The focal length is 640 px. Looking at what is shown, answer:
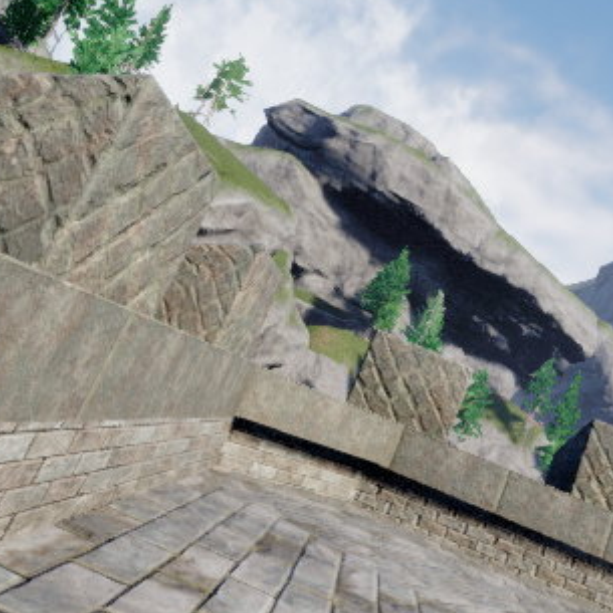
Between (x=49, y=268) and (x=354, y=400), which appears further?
(x=354, y=400)

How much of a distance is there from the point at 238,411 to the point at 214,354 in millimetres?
1724

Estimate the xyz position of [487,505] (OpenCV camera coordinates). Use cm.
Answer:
(216, 231, 744)

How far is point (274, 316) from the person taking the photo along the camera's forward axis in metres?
57.1

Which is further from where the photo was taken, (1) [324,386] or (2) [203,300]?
(1) [324,386]

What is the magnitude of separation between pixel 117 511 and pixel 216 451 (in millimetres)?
2324

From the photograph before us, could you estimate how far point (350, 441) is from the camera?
725cm

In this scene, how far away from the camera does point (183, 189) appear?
12.5ft

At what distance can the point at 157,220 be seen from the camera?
144 inches

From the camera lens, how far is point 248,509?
536 cm

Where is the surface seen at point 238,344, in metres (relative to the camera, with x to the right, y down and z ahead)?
(-0.60, 0.35, 6.54)

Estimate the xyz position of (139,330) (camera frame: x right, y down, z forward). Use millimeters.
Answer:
(-766, 101, 3330)

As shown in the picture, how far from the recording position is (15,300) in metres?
2.27

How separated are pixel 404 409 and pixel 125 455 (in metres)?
4.69

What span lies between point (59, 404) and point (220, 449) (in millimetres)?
3725

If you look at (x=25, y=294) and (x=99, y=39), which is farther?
(x=99, y=39)

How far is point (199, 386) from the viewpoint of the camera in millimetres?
4782

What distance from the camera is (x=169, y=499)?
4765 mm

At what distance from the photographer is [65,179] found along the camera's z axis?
2.96 meters

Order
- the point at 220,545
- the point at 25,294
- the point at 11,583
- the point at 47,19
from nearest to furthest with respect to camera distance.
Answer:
the point at 25,294 → the point at 11,583 → the point at 220,545 → the point at 47,19

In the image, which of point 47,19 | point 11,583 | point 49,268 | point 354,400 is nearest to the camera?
point 11,583

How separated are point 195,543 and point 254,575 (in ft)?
1.35

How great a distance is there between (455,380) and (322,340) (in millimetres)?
61608
